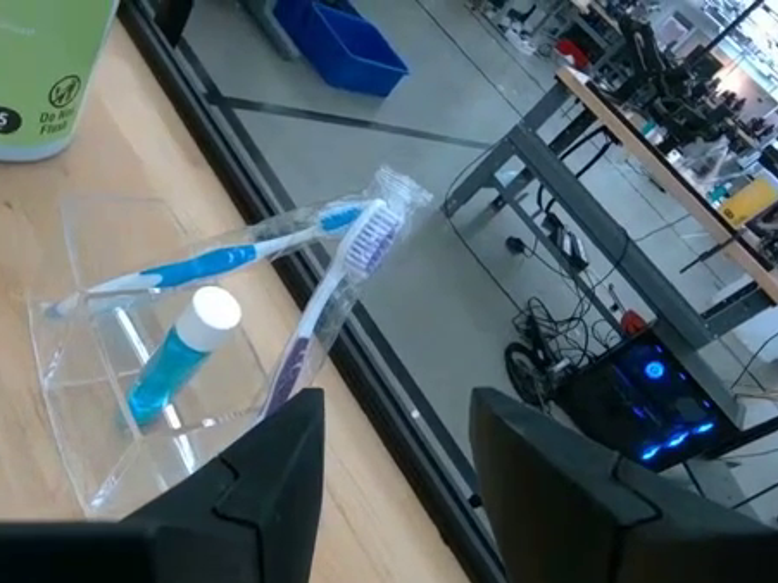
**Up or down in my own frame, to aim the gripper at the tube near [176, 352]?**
Move down.

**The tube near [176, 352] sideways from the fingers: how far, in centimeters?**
Close to 8.5 cm left.

